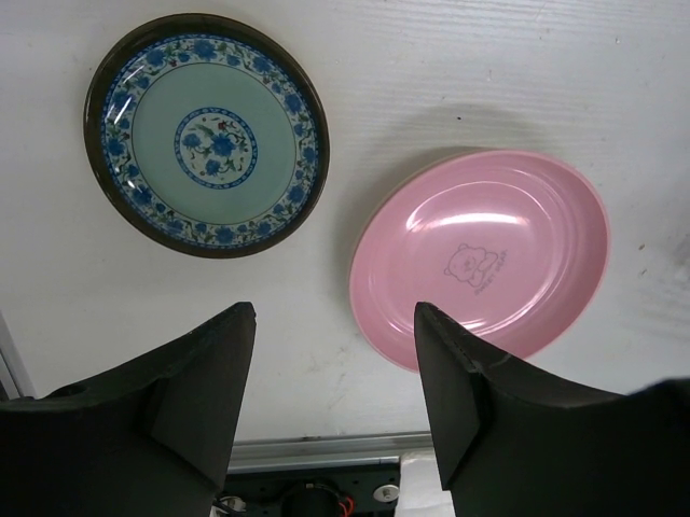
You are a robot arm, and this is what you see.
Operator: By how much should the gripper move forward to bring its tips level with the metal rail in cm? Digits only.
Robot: 4.3
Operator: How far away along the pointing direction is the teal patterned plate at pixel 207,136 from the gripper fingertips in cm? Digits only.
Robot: 15.7
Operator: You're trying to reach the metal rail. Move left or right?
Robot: left
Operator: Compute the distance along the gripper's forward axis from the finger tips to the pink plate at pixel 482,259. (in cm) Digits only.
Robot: 13.6
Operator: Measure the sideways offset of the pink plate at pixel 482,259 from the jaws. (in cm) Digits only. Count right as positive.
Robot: 11.5
